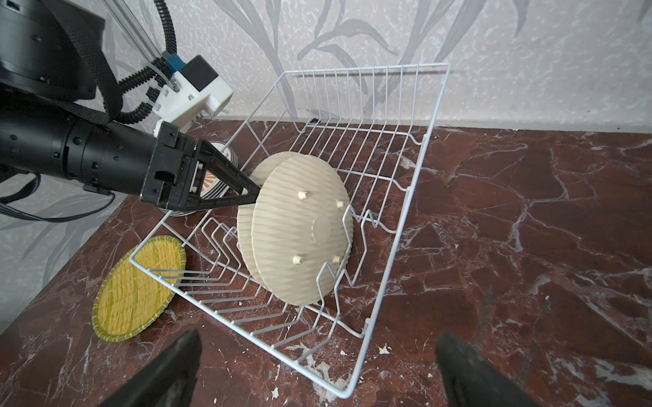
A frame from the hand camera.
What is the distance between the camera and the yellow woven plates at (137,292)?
Around 0.416 m
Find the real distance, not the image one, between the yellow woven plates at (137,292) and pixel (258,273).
Around 0.314 m
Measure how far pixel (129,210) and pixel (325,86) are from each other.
Around 0.561 m
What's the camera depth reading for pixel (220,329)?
Around 0.353 m
